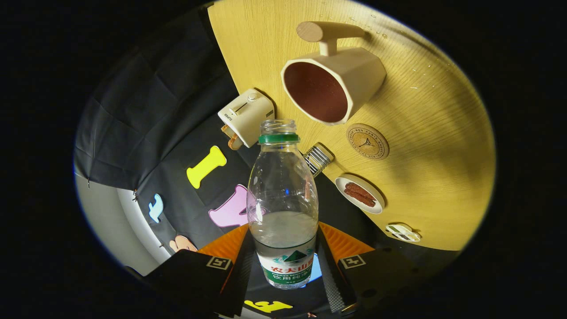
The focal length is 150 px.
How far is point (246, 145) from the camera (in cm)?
50.6
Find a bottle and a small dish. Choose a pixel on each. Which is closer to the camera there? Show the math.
Bottle: at (282, 202), depth ≈ 9.7 cm
Small dish: at (347, 178), depth ≈ 41.2 cm
Depths: 9.7 < 41.2
Closer: bottle
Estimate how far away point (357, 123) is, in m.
0.243
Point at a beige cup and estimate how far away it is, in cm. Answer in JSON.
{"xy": [337, 70], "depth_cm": 8.0}
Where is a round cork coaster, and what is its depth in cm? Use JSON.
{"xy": [366, 140], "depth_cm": 25.7}
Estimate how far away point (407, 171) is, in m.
0.223
